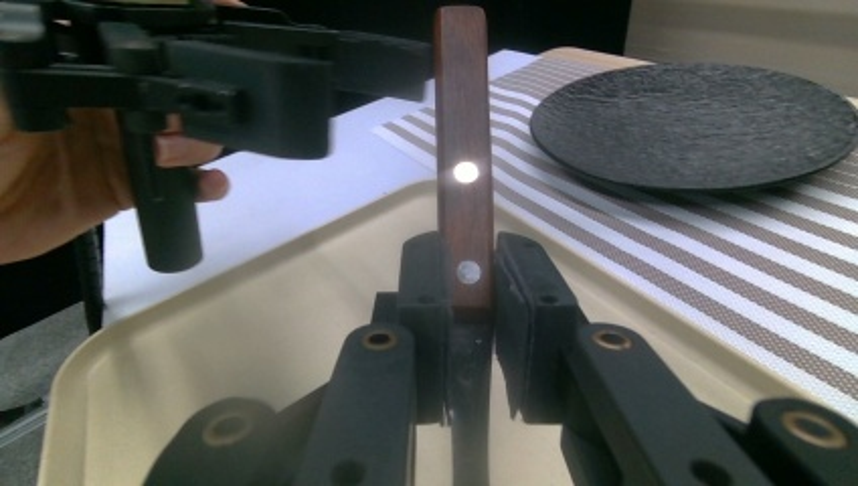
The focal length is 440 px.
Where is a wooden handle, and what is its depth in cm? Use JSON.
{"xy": [466, 207], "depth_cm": 9.1}
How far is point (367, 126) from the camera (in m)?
0.459
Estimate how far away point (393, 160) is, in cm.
38.7
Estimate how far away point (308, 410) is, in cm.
6.6
